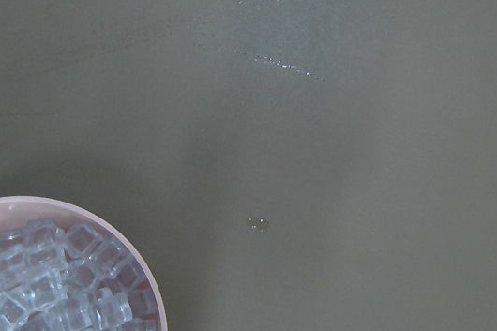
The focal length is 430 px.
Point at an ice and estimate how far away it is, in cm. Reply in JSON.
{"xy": [112, 310], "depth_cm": 32.8}
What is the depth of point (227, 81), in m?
0.414
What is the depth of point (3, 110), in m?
0.394
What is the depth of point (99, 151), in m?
0.396
